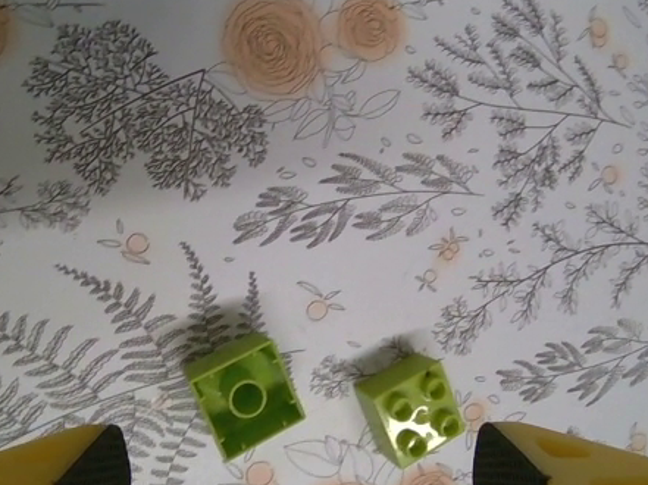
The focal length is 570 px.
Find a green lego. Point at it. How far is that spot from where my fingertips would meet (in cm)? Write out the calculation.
Where the fingertips would meet: at (301, 449), depth: about 9.4 cm
Green lego: at (241, 385), depth: about 19.9 cm
Forward = object depth - fingertip depth = 19.9 - 9.4 = 10.5 cm
Right of the fingertips: about -1.9 cm
Down from the fingertips: about 1.6 cm
Distance = sqrt(forward^2 + right^2 + down^2) = sqrt(10.5^2 + (-1.9)^2 + 1.6^2) = 10.8 cm
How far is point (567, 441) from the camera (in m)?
0.081
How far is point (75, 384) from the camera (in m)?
0.199
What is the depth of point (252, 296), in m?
0.218
